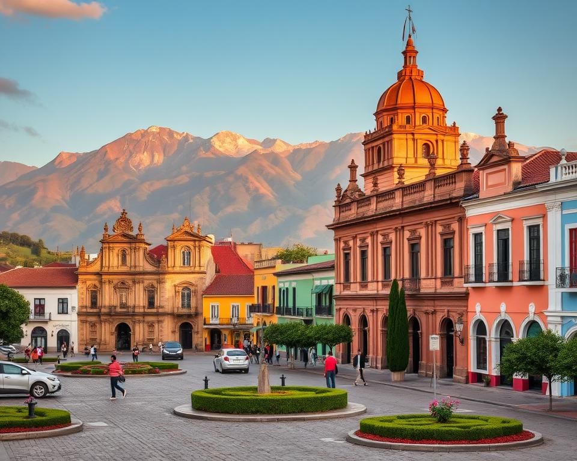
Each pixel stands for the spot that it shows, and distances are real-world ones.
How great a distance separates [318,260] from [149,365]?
84.5 ft

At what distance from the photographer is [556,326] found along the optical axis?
116 feet

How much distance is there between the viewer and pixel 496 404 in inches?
1300

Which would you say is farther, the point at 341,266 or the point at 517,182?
the point at 341,266

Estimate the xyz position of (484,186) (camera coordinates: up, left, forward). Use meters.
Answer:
(2.04, -9.07, 41.53)

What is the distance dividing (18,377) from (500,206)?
21635 millimetres

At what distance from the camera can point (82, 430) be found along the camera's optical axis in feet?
81.5

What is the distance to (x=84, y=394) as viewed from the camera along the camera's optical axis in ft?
121

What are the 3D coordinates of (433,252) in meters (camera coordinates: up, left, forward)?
(-1.15, -7.56, 46.97)

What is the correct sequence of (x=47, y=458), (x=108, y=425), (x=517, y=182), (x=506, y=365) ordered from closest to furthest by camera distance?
1. (x=47, y=458)
2. (x=108, y=425)
3. (x=506, y=365)
4. (x=517, y=182)

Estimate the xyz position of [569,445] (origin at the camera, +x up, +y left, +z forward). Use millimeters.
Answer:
(-5266, -6867, 21953)

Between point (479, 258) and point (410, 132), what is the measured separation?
80.5 feet

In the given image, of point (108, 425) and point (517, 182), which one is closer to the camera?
point (108, 425)

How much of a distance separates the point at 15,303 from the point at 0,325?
238 centimetres

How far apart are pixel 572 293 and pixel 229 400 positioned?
14.8m

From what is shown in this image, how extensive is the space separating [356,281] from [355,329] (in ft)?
9.90

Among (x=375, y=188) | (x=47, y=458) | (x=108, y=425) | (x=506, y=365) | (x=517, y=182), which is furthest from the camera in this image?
(x=375, y=188)

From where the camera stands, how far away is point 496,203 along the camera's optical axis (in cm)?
4034

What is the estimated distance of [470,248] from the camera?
42.8m

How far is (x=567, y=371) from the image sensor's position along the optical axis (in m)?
28.8

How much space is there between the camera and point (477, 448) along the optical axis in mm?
21125

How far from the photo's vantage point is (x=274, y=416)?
27.2m

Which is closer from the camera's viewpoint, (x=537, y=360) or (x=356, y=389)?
(x=537, y=360)
